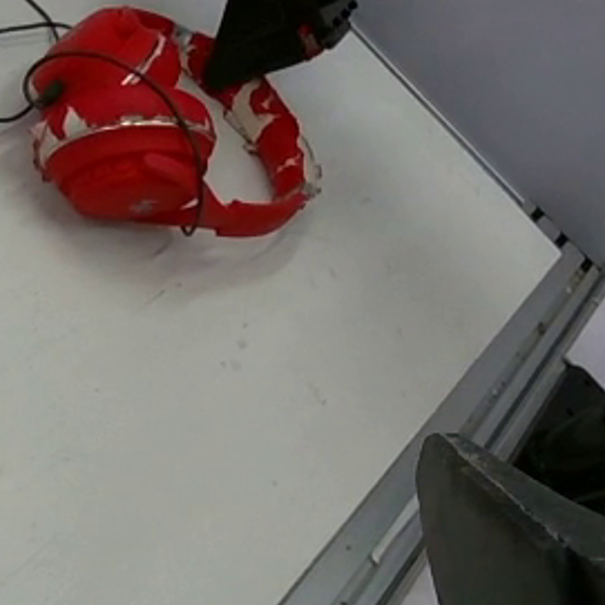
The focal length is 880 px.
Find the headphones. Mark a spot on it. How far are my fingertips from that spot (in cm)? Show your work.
Where the fingertips would meet: pixel (174, 451), depth: about 14.9 cm
Headphones: pixel (141, 141), depth: about 42.8 cm
Forward = object depth - fingertip depth = 42.8 - 14.9 = 27.9 cm
Right of the fingertips: about -2.6 cm
Down from the fingertips: about -12.0 cm
Straight-line distance = sqrt(forward^2 + right^2 + down^2) = sqrt(27.9^2 + (-2.6)^2 + (-12.0)^2) = 30.5 cm
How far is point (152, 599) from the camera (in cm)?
38.8
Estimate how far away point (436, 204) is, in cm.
64.9
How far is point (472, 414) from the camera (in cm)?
55.2
